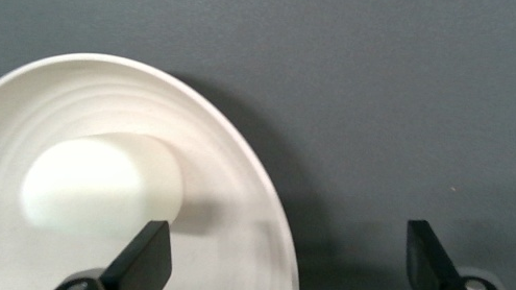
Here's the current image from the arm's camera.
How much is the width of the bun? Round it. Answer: 0.04 meters.
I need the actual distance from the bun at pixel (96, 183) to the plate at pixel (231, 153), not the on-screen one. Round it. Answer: 0.05 meters.
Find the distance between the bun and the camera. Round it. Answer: 0.16 meters.
